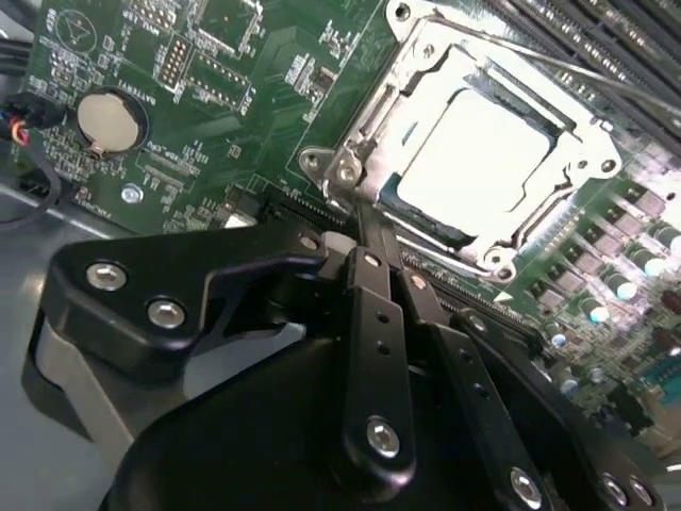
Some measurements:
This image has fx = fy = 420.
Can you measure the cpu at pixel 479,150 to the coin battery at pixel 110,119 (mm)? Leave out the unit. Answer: 127
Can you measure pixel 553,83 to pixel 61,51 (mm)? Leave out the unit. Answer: 165
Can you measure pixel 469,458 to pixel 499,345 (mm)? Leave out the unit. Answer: 47
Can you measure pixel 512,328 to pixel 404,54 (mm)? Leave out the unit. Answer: 129
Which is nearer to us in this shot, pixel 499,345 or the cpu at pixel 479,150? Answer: pixel 499,345
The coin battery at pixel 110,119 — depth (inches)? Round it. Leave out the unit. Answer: 6
